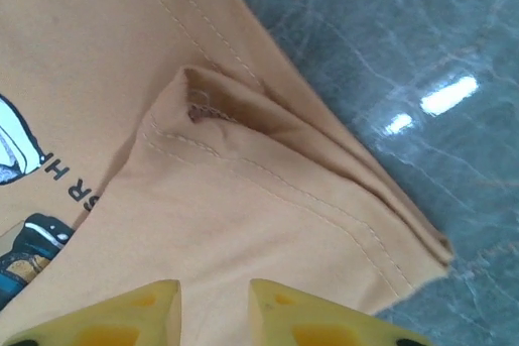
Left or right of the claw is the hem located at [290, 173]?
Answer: Easy: right.
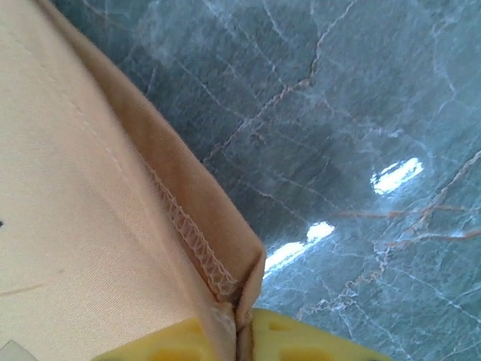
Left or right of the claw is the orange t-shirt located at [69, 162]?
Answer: Easy: left.
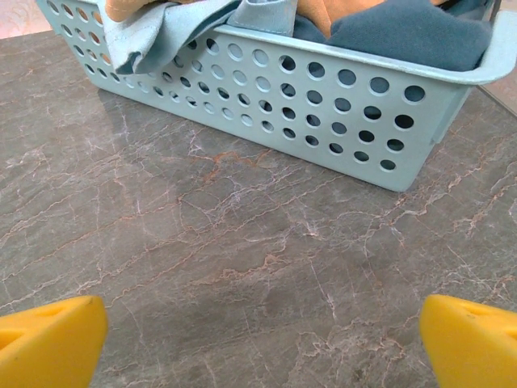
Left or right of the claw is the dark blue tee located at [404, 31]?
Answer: Easy: right.
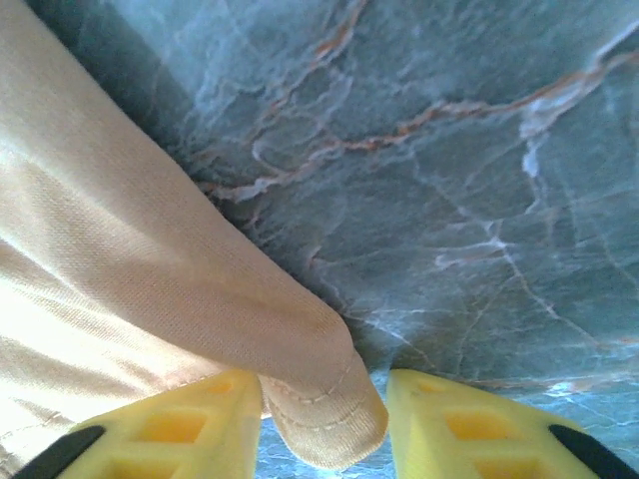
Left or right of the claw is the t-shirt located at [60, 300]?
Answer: Easy: left.
